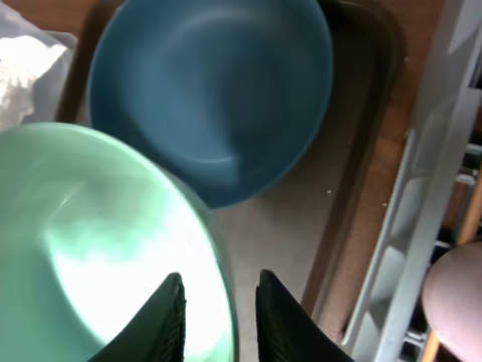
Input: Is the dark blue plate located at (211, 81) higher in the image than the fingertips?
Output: yes
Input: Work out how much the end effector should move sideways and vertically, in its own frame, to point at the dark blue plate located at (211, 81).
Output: left: 0.004 meters; up: 0.029 meters
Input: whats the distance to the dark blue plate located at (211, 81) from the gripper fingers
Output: 0.234 meters
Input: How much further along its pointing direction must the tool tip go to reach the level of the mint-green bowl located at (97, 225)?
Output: 0.049 meters
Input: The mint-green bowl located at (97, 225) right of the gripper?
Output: no
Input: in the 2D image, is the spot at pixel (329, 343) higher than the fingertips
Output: no
